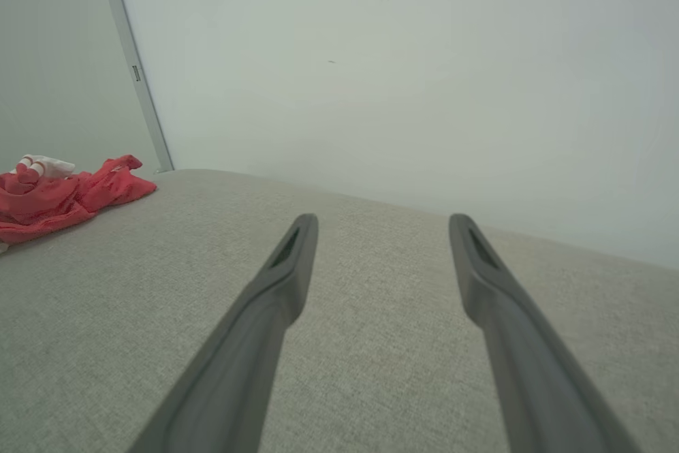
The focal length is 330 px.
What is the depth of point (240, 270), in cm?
28.8
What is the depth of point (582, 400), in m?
0.06
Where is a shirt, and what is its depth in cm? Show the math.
Pixel: (35, 201)
Edge pixels: (34, 155), (64, 228)
Span in pixels = √((64 - 34)² + (228 - 155)²) = 79 px
Actual span ≈ 8.7 cm
Depth = focal length × actual span / span in pixels = 330 × 8.7 / 79 = 36.3 cm
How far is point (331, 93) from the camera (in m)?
0.59
